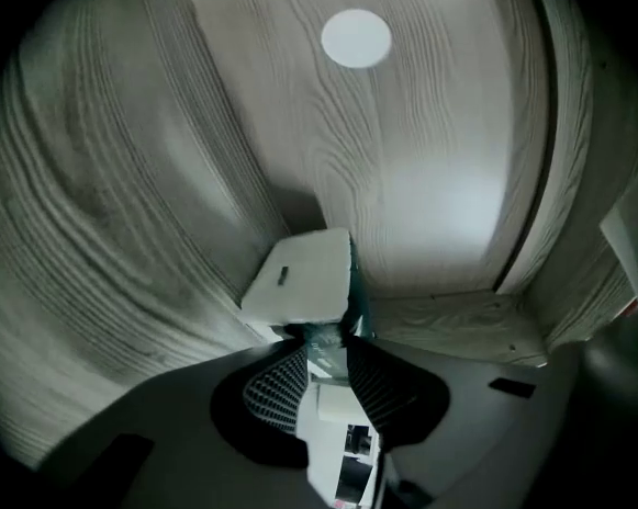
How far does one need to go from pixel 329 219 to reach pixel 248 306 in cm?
11.0

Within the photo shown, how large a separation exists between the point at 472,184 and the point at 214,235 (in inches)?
8.24

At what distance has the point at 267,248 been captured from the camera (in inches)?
5.92

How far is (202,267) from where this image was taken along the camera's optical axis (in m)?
0.092

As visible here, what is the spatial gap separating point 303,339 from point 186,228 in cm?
10.3

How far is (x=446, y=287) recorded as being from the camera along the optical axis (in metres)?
0.193

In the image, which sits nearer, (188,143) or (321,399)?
(188,143)

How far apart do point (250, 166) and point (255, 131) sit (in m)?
0.031

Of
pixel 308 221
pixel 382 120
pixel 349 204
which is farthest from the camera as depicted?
pixel 308 221

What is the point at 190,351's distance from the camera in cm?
7.7

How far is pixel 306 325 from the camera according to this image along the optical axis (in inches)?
3.37

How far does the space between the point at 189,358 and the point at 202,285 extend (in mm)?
46

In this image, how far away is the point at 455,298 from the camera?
194 millimetres

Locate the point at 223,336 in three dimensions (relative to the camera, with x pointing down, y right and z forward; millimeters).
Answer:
(58, -68, 101)

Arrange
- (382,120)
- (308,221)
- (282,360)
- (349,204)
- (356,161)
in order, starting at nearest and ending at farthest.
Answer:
(282,360), (382,120), (356,161), (349,204), (308,221)

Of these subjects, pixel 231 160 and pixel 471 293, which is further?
pixel 471 293

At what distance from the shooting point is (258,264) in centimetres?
13.9

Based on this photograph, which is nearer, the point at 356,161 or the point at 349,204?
the point at 356,161

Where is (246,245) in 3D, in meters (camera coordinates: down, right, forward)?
(-0.008, -0.059, 0.128)

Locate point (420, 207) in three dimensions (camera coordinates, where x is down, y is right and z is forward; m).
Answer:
(-0.044, 0.092, 0.135)

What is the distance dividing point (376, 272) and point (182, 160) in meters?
0.216

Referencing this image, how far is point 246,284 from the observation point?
12.4 cm

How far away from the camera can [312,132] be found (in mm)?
114
